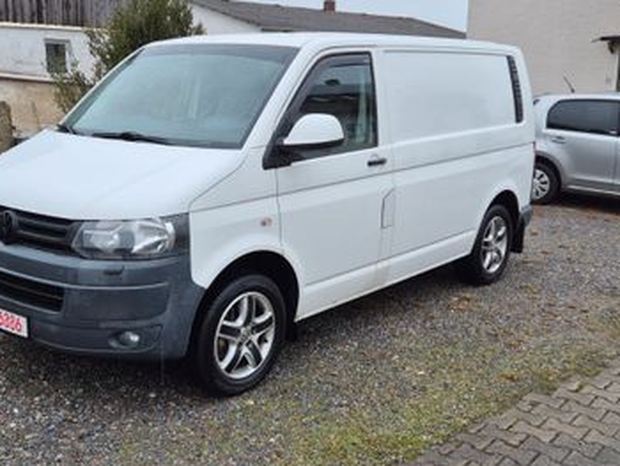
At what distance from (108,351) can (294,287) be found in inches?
50.4

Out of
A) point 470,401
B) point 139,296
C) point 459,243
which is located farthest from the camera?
point 459,243

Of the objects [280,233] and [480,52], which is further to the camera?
[480,52]

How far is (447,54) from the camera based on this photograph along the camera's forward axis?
602 cm

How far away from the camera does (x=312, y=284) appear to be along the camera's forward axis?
4759 mm

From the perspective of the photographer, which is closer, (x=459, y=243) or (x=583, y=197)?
(x=459, y=243)

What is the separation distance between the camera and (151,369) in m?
4.62

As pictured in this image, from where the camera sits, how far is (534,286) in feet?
23.6

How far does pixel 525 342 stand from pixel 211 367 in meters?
2.59

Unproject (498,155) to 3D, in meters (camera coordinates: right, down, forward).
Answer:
(1.65, -0.69, 6.68)

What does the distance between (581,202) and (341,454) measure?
957cm

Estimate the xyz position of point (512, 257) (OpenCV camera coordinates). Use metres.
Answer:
(2.19, 0.27, 8.27)

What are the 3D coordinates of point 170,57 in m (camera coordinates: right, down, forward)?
(-0.98, -1.23, 5.20)

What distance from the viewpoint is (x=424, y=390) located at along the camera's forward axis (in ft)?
15.3

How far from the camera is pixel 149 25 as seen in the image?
9.10 metres

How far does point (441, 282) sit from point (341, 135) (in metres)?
2.93

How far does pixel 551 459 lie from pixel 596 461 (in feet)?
0.74

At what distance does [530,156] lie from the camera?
23.6 ft

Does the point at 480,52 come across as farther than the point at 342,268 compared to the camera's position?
Yes

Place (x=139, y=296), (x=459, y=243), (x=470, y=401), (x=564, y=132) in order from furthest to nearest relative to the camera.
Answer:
1. (x=564, y=132)
2. (x=459, y=243)
3. (x=470, y=401)
4. (x=139, y=296)

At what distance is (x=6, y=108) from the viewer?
626 cm

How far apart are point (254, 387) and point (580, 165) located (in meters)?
8.44

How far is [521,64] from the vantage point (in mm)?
7068
